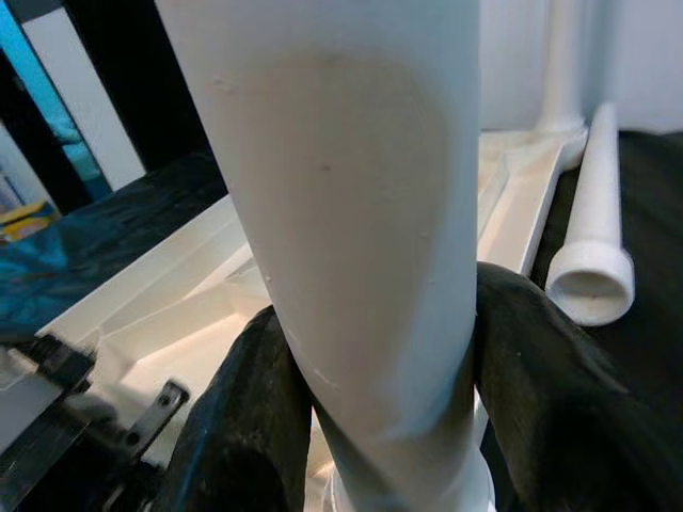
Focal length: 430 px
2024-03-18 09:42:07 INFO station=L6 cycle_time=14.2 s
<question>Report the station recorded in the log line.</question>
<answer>The station recorded is L6.</answer>
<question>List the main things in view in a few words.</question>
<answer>White tubes, white ribbed frame, black gripper fingers, dark cloth</answer>
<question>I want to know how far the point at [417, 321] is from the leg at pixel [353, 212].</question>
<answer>0.019 meters</answer>
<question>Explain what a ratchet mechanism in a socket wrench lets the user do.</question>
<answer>It lets the user turn a fastener in one direction while swinging the handle back freely without removing the socket.</answer>
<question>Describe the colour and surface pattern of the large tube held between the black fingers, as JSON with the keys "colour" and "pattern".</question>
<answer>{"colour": "white", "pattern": "plain"}</answer>
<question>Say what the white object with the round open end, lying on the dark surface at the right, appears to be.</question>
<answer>It appears to be a hollow white plastic tube with a wider collar at its open end.</answer>
